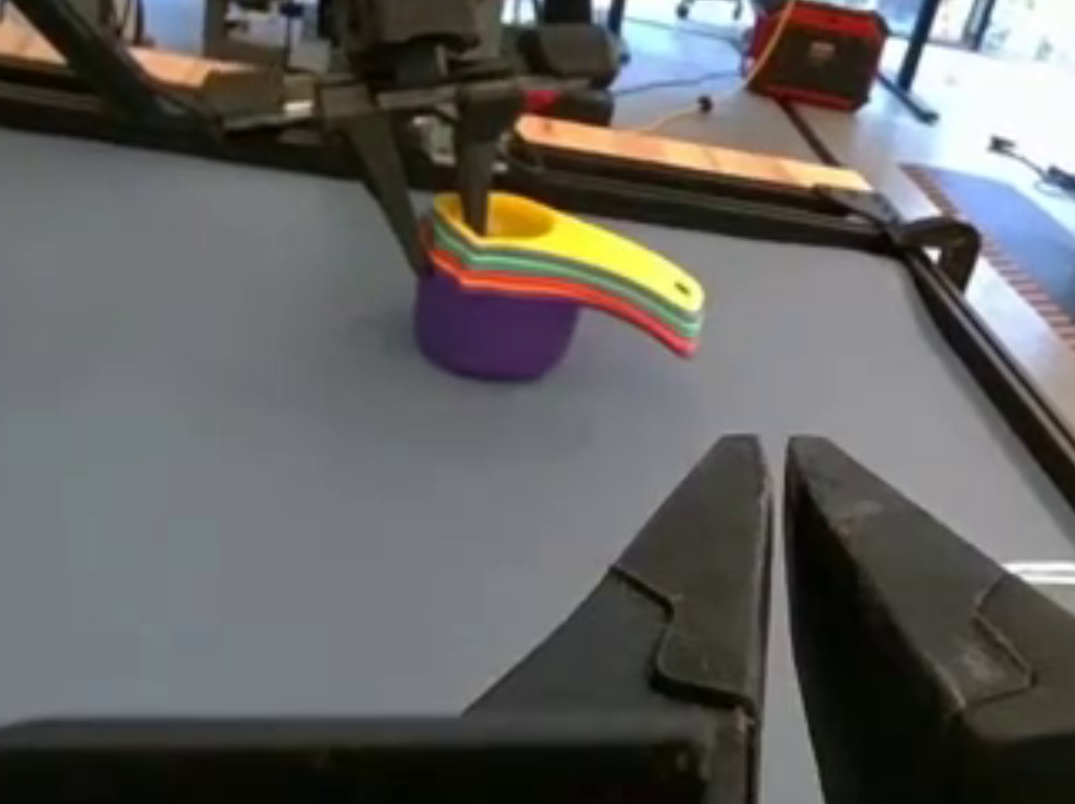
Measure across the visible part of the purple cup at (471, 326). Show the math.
Physical span: about 7.4 cm
Opposite edges: (415, 312), (567, 351)
Span in the image = sqrt((567 - 415)^2 + (351 - 312)^2) = 157 px
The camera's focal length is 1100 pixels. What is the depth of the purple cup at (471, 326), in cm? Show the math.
Distance from the camera = focal length * physical span / span in the image = 1100 * 7.4 / 157 = 51.8 cm
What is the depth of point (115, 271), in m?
0.52
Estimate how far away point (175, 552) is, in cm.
37.6
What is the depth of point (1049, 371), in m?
2.69
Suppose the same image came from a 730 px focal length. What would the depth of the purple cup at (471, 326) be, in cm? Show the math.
Distance from the camera = focal length * physical span / span in the image = 730 * 7.4 / 157 = 34.4 cm
